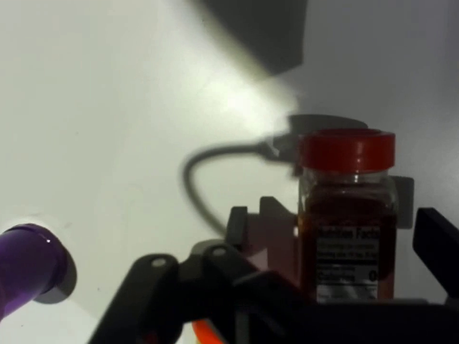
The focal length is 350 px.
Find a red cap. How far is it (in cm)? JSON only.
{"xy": [345, 151], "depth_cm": 14.8}
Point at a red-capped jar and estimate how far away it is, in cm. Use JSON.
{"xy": [347, 210], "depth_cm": 15.0}
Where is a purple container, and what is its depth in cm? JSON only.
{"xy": [14, 266], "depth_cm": 18.8}
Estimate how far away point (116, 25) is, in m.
0.189
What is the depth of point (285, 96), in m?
0.185
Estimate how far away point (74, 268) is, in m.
0.221
